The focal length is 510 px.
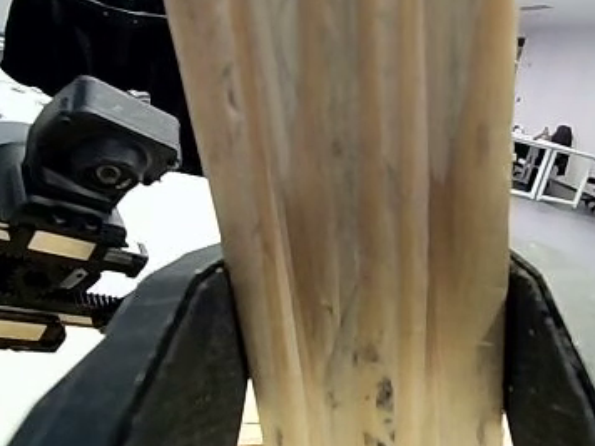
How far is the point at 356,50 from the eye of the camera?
0.07 meters

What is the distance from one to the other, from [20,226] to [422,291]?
18.0 centimetres

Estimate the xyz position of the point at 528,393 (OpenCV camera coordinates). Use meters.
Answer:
(0.033, 0.024, 0.068)

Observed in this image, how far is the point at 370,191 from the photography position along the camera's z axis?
0.07 metres

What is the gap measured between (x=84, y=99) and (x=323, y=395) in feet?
0.54

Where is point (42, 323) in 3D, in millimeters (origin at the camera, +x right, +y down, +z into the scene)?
(-107, 42, 230)

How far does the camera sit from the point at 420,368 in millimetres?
79

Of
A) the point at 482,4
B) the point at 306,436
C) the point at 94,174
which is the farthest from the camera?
the point at 94,174

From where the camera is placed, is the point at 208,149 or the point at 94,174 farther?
the point at 94,174

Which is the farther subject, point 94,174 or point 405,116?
point 94,174

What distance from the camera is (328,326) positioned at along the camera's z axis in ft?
0.27

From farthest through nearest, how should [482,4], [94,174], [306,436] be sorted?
[94,174] → [306,436] → [482,4]

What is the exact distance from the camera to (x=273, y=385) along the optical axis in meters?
0.09

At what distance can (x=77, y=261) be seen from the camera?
0.733 feet

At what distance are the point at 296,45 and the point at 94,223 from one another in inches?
6.94

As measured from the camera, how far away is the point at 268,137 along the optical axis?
7.4cm

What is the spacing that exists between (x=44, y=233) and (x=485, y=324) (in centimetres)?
18.6

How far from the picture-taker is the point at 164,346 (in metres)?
0.07

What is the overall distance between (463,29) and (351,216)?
3.0 centimetres

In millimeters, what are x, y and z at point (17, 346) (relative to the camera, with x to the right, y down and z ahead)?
(-115, 51, 228)

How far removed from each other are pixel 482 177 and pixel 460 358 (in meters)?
0.03

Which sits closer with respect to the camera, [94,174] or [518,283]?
[518,283]

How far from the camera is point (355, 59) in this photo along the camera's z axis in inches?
2.68
